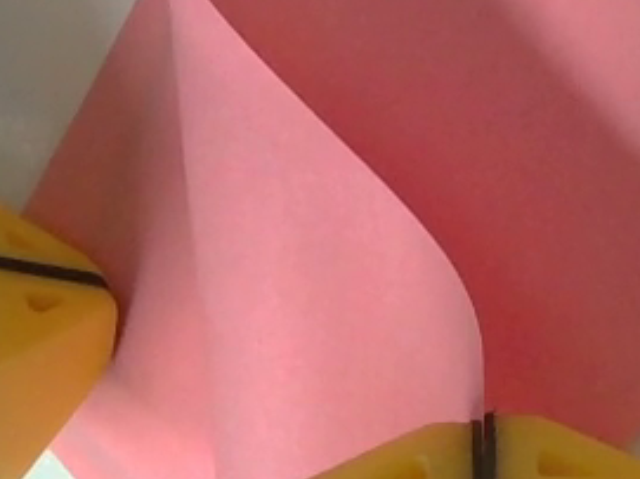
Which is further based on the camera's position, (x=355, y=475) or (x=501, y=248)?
(x=501, y=248)

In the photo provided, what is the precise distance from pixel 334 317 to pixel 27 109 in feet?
0.227

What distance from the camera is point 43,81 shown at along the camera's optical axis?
0.158 metres

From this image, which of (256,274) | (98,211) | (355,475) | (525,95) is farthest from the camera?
(98,211)

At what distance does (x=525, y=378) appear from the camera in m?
0.116

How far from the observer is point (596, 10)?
10.6 cm

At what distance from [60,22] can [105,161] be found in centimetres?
2.4

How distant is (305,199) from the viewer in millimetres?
127

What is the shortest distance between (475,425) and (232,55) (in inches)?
2.61

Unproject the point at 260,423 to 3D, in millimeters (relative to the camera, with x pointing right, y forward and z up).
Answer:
(-8, 134, -25)

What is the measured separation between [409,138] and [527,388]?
3.5 centimetres

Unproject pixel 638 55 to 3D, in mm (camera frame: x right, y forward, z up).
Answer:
(37, 104, 21)

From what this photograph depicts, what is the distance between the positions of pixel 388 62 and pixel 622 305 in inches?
1.70

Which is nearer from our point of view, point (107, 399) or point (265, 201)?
point (265, 201)

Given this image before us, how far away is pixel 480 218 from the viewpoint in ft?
0.384

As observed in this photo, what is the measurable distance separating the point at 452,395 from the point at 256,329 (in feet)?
0.100

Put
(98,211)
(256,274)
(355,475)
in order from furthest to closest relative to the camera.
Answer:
(98,211) > (256,274) > (355,475)

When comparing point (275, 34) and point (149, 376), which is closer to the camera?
point (275, 34)

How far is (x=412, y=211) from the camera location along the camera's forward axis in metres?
0.121

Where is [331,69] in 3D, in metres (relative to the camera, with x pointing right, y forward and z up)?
(0.002, 0.126, 0.023)

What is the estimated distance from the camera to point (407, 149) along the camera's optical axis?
4.78 inches

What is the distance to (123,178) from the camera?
0.151 metres

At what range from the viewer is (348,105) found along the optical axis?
0.126 m
